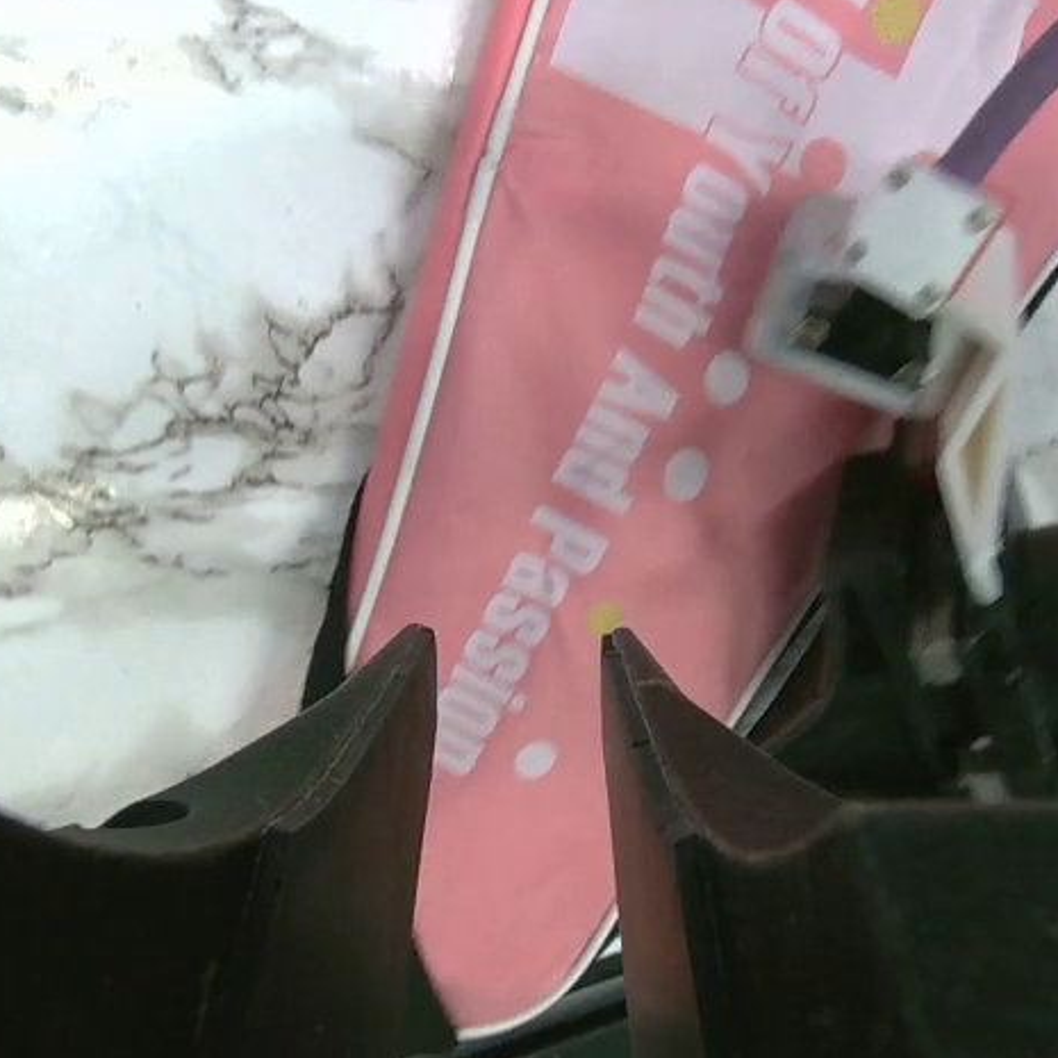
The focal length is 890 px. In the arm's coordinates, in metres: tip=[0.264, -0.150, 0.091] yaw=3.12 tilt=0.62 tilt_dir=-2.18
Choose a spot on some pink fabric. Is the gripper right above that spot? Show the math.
Pink fabric: pixel (620, 472)
Spot straight below the gripper: (431, 525)
Gap right in the picture ≈ 0.043 m
Gap up in the picture ≈ 0.009 m
Picture right, in the arm's axes = (cos(yaw), sin(yaw)) = (cos(3.12), sin(3.12)) = (-1.000, 0.022)
Picture up, in the arm's axes = (-sin(yaw), cos(yaw)) = (-0.022, -1.000)
Move = gap right × picture right + gap up × picture up = 0.043 × (-1.000, 0.022) + 0.009 × (-0.022, -1.000) = (-0.043, -0.008) m
Target = tip + move = (0.264, -0.150) + (-0.043, -0.008) = (0.221, -0.158) m
Length of the move = √((-0.043)² + (-0.008)²) = 0.044 m
Lined up (within 0.02 m)? 0.044 ≥ 0.02, so no
